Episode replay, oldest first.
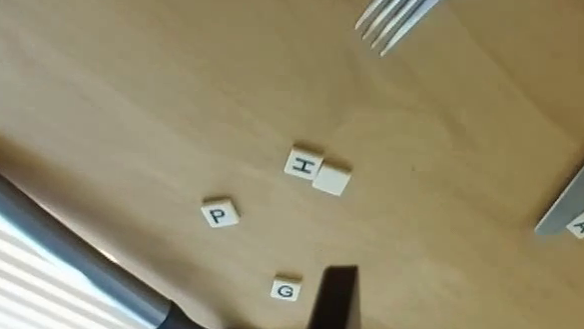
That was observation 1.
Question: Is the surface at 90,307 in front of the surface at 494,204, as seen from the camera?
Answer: No.

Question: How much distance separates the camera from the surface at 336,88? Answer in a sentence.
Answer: The surface at 336,88 has a depth from the camera of 40.2 cm.

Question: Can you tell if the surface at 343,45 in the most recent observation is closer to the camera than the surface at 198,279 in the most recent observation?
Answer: Yes.

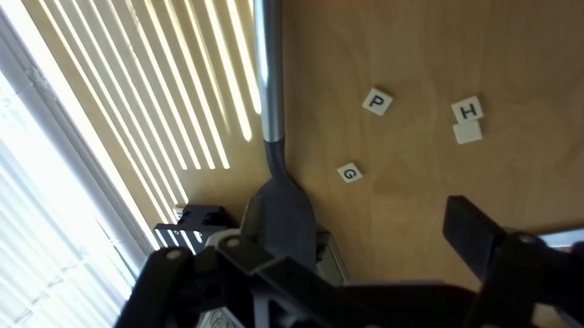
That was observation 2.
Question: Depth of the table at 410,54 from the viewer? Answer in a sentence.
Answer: The z-distance from the camera to the table at 410,54 is 25.1 cm.

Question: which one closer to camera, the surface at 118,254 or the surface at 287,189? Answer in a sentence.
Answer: For the surface at 118,254 versus the surface at 287,189, closer to the camera is the surface at 287,189.

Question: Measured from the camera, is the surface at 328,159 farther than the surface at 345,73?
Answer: Yes.

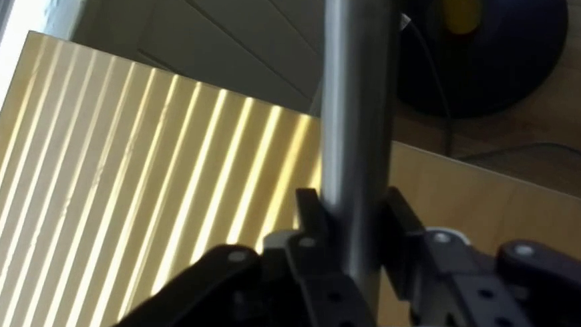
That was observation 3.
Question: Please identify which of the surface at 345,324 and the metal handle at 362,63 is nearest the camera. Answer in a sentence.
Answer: Of the two, the surface at 345,324 and the metal handle at 362,63, the one nearest the camera is the surface at 345,324.

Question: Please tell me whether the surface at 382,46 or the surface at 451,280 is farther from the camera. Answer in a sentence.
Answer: Of the surface at 382,46 and the surface at 451,280, the one with the larger depth is the surface at 382,46.

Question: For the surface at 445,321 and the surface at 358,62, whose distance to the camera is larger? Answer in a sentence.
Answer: For the surface at 445,321 versus the surface at 358,62, the deeper object is the surface at 358,62.

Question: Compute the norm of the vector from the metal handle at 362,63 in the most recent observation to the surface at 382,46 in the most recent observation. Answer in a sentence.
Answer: Between the metal handle at 362,63 in the most recent observation and the surface at 382,46 in the most recent observation, the distance is 0.7 cm.

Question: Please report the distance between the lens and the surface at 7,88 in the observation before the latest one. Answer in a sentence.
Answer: The surface at 7,88 in the observation before the latest one lies at roughly 33.3 cm from the camera.

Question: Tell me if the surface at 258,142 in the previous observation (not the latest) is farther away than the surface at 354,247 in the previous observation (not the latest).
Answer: No.

